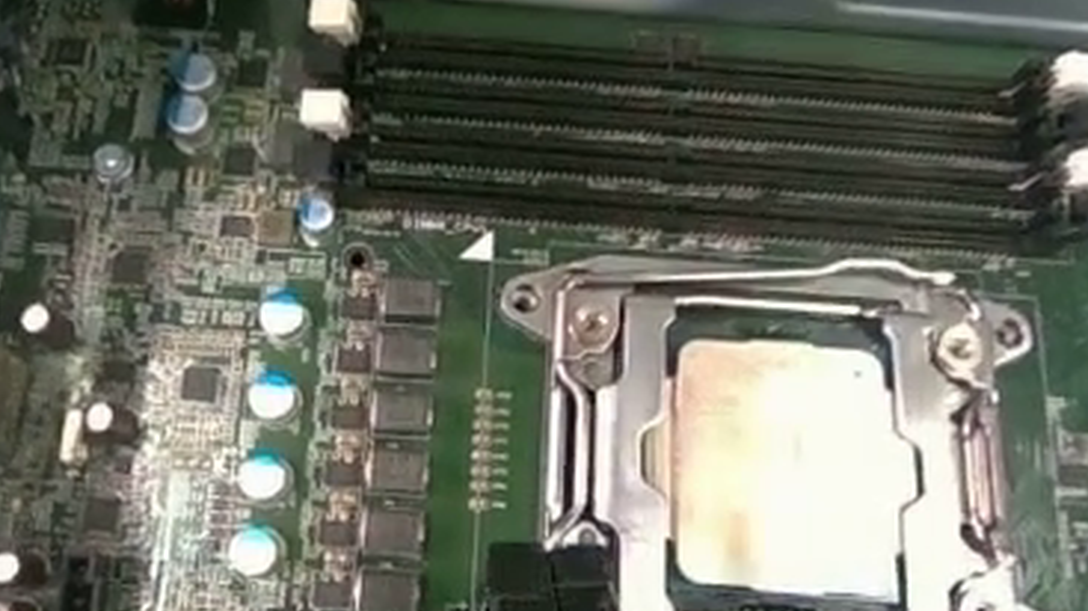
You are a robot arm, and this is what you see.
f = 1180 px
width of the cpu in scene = 0.05 meters
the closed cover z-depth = 0.21 meters
